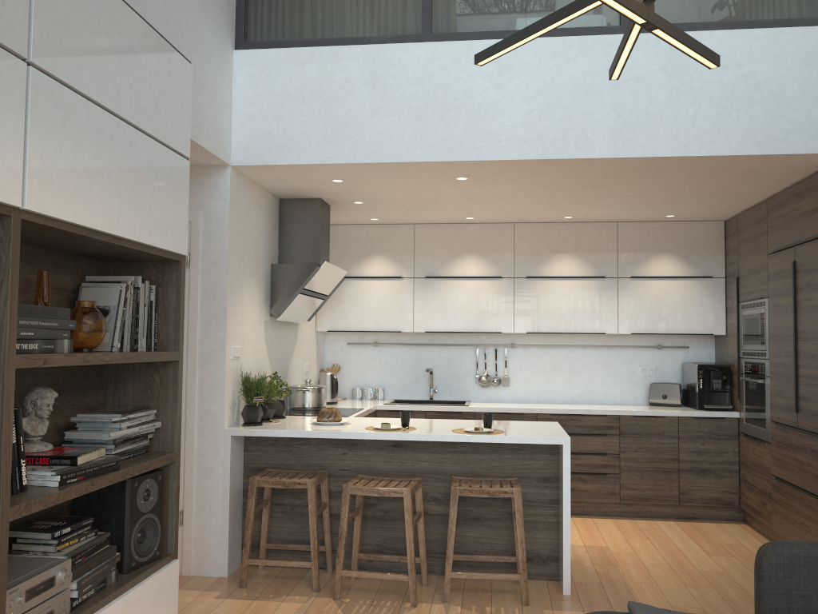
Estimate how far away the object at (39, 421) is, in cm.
227.7
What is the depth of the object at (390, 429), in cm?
421.3
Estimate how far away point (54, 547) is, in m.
2.31
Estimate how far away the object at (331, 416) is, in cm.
445.0
